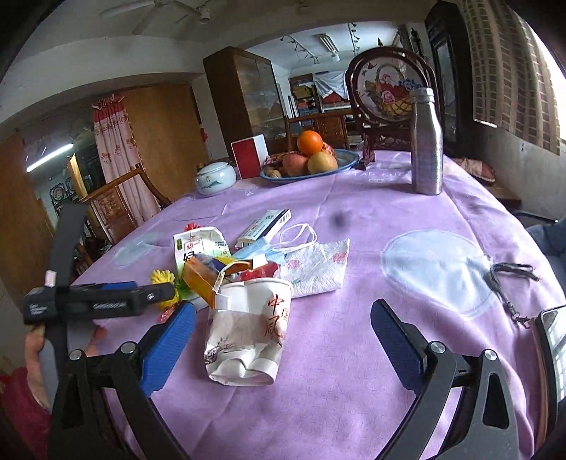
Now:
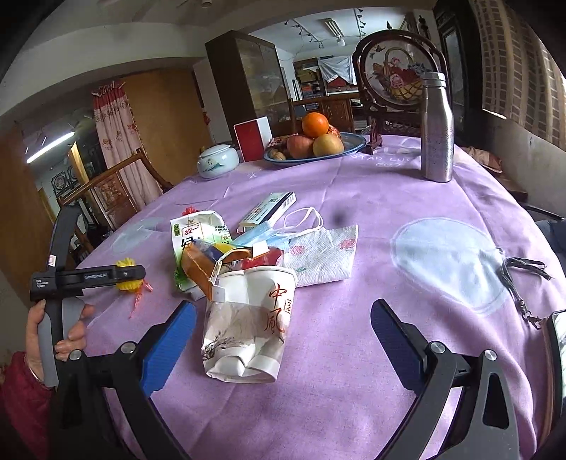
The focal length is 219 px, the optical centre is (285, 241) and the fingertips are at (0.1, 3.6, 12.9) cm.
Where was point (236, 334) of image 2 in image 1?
[237, 340]
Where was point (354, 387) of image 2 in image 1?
[347, 388]
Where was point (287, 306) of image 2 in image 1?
[284, 314]
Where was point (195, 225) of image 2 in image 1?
[197, 241]
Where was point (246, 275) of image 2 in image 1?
[246, 286]
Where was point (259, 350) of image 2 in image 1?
[259, 354]
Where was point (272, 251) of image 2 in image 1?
[269, 265]
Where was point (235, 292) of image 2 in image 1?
[236, 301]
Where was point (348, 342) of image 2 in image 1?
[341, 347]
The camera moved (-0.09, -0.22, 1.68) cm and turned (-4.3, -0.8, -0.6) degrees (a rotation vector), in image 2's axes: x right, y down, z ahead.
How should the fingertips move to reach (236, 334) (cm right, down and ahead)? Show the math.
Same point in image 1: (237, 340)
Lens distortion: too large to triangulate
Depth ~ 15.1 cm
Right of the camera ~ -3.7 cm
Down from the camera ~ 7.0 cm
From the fingertips = (right, down, depth) - fingertips = (-3.7, 7.0, 15.1) - (0.1, 3.6, 12.9) = (-3.8, 3.4, 2.2) cm
Would closing now pinch that exact spot? no
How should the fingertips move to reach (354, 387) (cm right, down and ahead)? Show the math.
Same point in image 1: (347, 388)
Lens distortion: large, but it has little effect on this depth
Without the rotation = (347, 388) rotated by (4.3, 0.8, 0.6) degrees = (346, 366)
Shift in y = 366 - 387 = -21 px
Pixels from centre = 366 - 241 = 125 px
Depth = (focal length * move down - pixels from centre * move ahead) / shift = (219 * (-0.22) - 125 * 1.68) / (-21) = (-48.18 - 210) / (-21) = -258.18 / (-21) = 12.3 cm
Right of the camera ~ 4.9 cm
Down from the camera ~ 10.3 cm
From the fingertips = (right, down, depth) - fingertips = (4.9, 10.3, 12.3) - (0.1, 3.6, 12.9) = (4.8, 6.7, -0.6) cm
Would closing now pinch that exact spot? no
